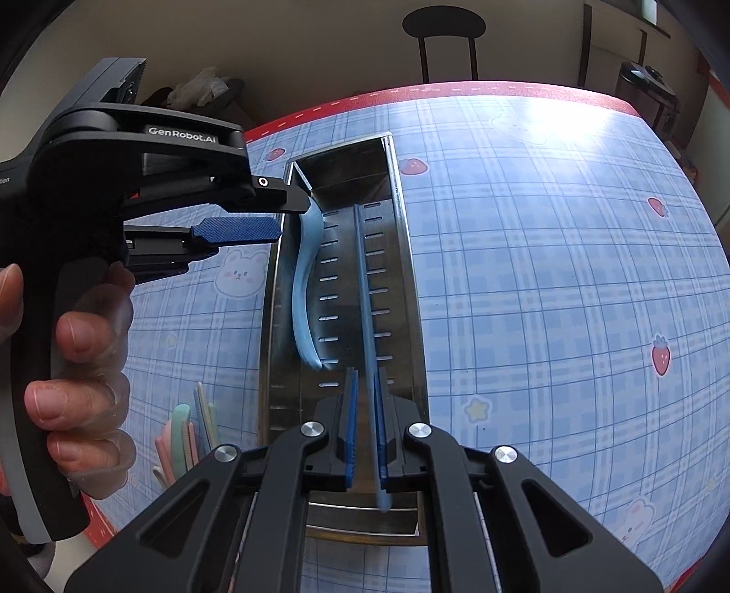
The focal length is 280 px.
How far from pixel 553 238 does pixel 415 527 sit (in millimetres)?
218

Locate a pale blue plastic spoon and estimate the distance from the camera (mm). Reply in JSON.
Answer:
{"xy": [304, 283], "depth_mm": 205}

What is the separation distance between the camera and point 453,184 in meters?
0.220

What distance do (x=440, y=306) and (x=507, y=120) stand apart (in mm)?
241

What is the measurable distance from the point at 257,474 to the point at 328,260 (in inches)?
7.11

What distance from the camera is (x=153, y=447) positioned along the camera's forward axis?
20.9cm

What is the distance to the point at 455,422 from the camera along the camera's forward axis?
15.7cm

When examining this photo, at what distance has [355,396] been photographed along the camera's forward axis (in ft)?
0.334

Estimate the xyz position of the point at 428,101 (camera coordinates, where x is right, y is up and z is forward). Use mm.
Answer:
(81, 253, 278)

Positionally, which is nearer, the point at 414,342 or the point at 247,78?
the point at 414,342

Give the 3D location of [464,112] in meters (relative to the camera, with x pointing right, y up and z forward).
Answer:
(0.117, 0.222, 0.255)

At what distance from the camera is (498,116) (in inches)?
9.47

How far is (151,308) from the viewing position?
0.916 ft

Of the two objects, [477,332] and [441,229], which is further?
[441,229]

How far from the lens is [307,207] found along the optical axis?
168 millimetres

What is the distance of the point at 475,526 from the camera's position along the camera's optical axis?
4.1cm

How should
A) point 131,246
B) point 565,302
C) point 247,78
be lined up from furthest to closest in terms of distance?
point 247,78 → point 565,302 → point 131,246

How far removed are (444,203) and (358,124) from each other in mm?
168
